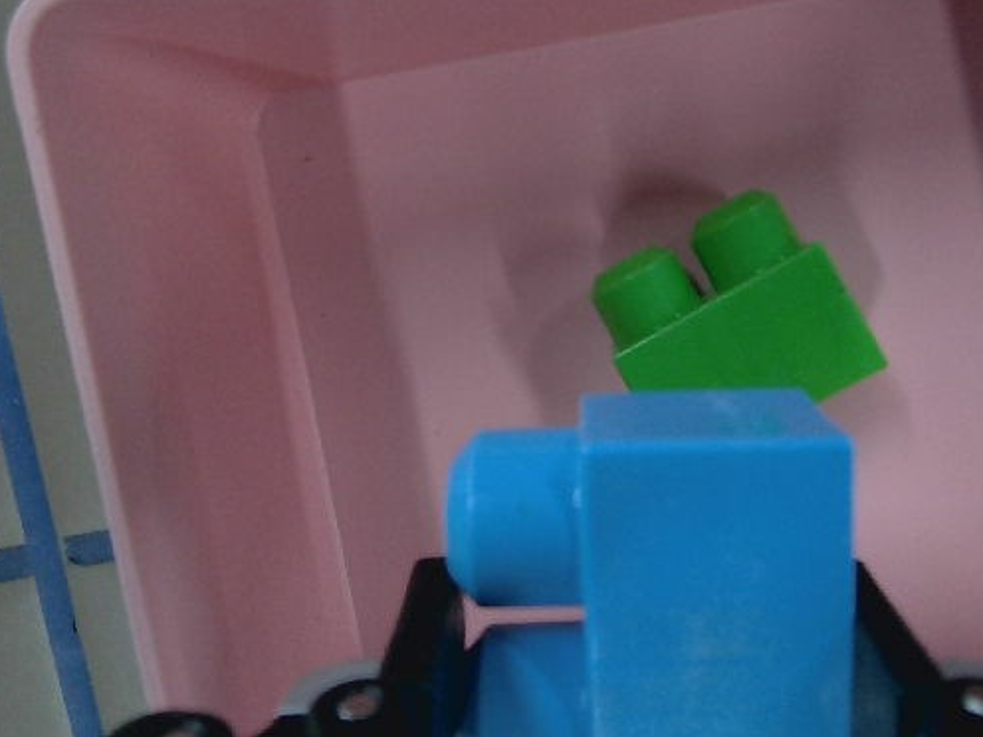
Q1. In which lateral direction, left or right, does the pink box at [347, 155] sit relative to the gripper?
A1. Left, no doubt.

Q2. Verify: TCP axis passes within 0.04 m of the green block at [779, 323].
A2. no

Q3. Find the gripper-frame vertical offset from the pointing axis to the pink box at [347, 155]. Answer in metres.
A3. The gripper should go 0.077 m up.

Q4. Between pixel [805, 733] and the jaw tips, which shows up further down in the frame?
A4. In the frame, pixel [805, 733] appears further down.

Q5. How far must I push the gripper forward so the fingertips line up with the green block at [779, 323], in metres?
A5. Roughly 0.087 m ahead of the tips.

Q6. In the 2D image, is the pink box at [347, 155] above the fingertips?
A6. Yes.

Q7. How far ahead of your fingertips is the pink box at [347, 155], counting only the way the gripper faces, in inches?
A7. The pink box at [347, 155]: 4.9 in.

